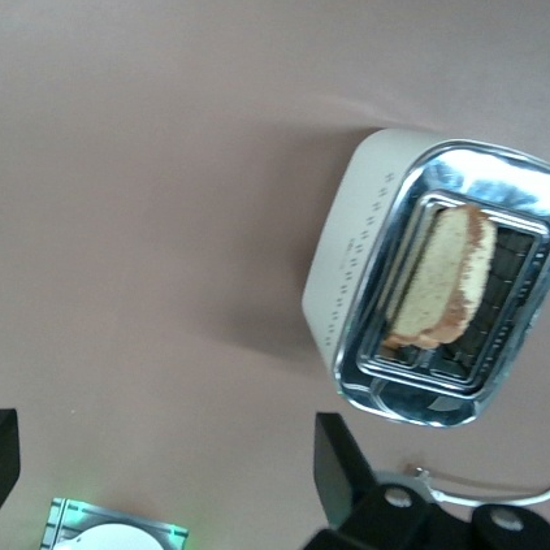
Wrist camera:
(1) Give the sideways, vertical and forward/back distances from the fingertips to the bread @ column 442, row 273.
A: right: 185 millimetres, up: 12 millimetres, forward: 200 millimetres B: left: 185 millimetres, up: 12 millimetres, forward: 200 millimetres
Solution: A
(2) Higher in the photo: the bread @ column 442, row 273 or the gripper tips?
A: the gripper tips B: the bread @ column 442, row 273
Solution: B
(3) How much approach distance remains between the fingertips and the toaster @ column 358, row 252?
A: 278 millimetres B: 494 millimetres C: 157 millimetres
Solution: A
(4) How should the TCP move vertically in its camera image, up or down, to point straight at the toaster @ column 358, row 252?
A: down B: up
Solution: B
